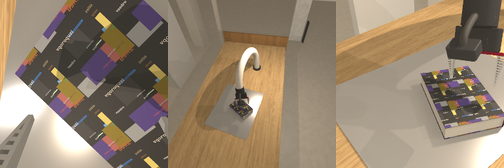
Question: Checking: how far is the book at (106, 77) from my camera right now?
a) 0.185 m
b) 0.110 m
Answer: b

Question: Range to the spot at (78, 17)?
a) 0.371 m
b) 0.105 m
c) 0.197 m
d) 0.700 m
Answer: b

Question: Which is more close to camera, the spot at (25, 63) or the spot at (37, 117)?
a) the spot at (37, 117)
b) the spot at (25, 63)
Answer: b

